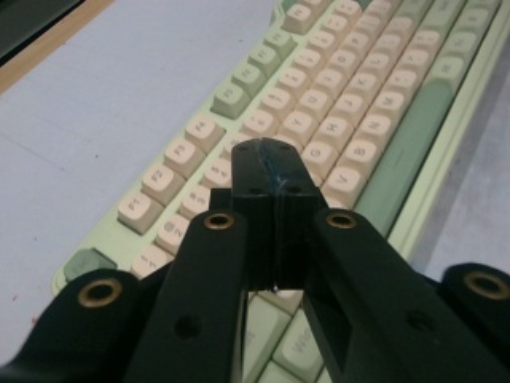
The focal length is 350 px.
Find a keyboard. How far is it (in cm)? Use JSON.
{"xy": [357, 83], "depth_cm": 19.8}
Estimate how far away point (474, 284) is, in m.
0.061
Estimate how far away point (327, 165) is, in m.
0.173
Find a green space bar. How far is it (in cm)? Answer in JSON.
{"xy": [384, 195], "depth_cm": 15.8}
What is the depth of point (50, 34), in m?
0.435
